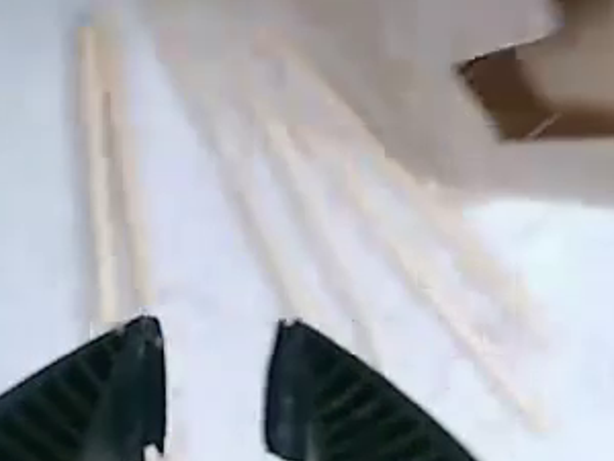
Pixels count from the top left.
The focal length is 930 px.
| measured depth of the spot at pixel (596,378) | 34.0 centimetres. |
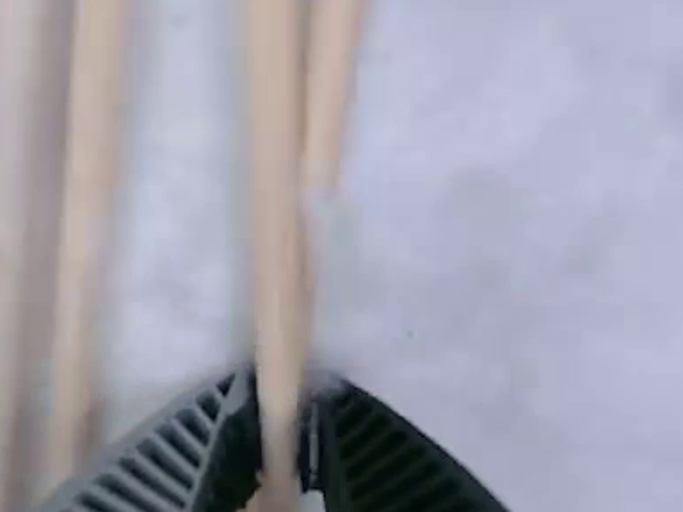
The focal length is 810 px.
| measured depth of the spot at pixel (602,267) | 12.8 centimetres. |
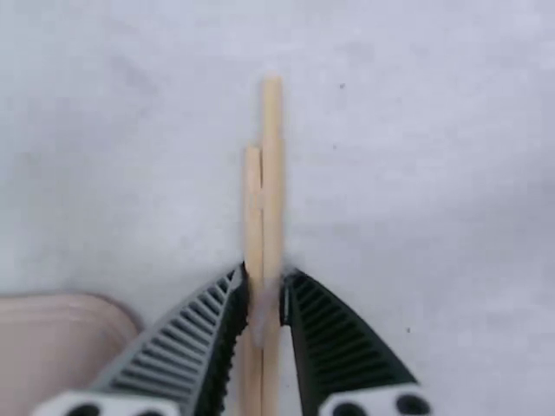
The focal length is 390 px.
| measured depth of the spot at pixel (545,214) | 13.0 centimetres. |
